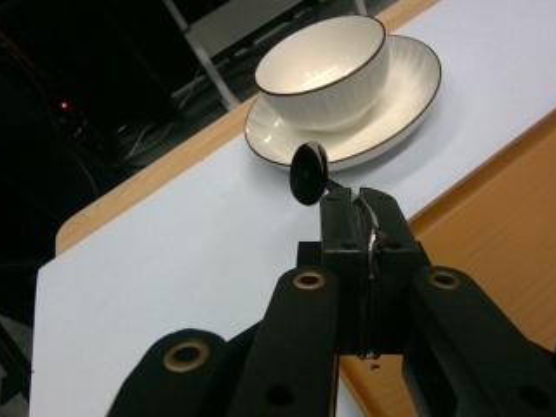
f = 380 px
Question: Based on the image, is the bowl at pixel (324, 70) more than 24 cm across?
Answer: no

Question: Toward the bowl at pixel (324, 70), how far does the plate at pixel (271, 148) need to go in each camera direction: left/right, up/down, forward/back? Answer in cm.
Answer: right: 4.6 cm; up: 7.7 cm; forward: 2.1 cm

